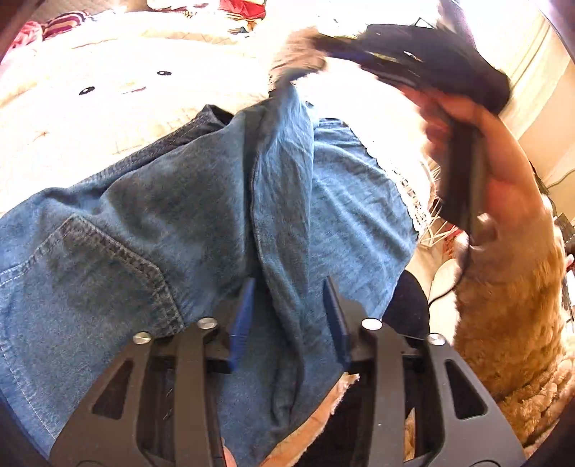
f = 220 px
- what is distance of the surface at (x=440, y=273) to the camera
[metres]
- 0.951 metres
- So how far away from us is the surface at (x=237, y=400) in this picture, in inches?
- 3.5 inches
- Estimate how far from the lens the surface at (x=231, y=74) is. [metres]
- 0.309 metres
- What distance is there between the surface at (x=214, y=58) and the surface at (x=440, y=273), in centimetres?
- 127.7 centimetres
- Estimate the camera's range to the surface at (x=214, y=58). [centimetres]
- 33.2 centimetres
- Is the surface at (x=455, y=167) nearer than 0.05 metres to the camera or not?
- no
